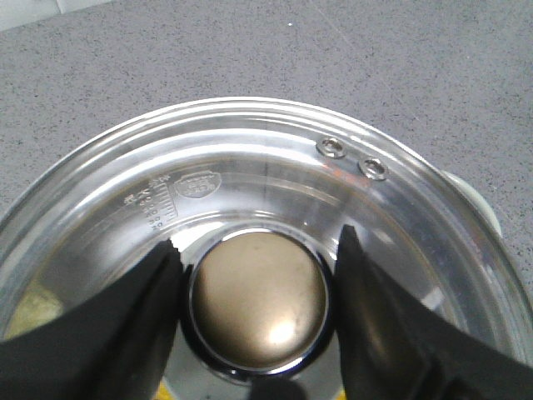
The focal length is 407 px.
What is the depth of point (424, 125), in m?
0.419
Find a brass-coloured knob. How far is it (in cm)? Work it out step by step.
Location: (259, 300)
Edge pixels: (196, 327), (323, 275)
Size in the image = √((323 - 196)² + (327 - 275)²) = 137 px
True size ≈ 3.5 cm
Depth = focal length · true size / size in the image = 407 · 3.5 / 137 = 10.4 cm
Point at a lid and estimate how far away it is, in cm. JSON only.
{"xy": [251, 153], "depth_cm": 16.2}
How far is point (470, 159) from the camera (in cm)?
39.9
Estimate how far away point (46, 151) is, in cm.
38.2
